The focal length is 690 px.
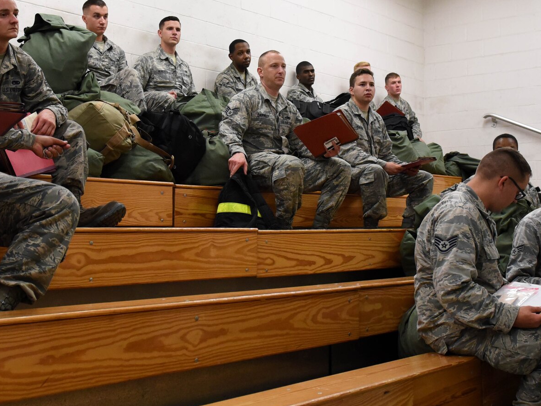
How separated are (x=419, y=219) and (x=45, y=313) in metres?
2.57

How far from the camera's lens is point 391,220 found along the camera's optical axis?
4.54m

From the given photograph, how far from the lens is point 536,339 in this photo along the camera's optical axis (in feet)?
7.40

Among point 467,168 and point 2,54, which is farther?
point 467,168

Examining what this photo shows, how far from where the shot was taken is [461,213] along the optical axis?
7.39 feet

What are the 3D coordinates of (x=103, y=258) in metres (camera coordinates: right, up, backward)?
(-0.57, -0.19, -2.36)

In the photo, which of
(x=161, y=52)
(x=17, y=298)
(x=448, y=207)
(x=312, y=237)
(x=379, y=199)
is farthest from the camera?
(x=161, y=52)

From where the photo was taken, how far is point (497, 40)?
724 centimetres

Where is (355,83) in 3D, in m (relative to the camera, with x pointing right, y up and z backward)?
(0.52, 0.74, -4.27)

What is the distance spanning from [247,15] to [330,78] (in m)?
1.20

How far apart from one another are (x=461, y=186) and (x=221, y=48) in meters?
3.46

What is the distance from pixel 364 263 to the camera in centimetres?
346

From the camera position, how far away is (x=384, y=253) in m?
3.59

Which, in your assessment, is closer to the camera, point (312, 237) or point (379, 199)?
point (312, 237)

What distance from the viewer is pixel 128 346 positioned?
1857 mm

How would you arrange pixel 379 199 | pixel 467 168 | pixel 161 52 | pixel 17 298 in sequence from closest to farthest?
pixel 17 298 → pixel 379 199 → pixel 161 52 → pixel 467 168

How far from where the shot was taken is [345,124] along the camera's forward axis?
3.52 m

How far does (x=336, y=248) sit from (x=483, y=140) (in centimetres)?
448

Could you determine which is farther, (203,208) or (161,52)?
(161,52)

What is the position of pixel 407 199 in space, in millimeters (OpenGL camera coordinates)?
(867, 22, -4429)

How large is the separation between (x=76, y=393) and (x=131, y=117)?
1841 millimetres

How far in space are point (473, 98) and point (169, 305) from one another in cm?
613

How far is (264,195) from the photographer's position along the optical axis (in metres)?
3.66
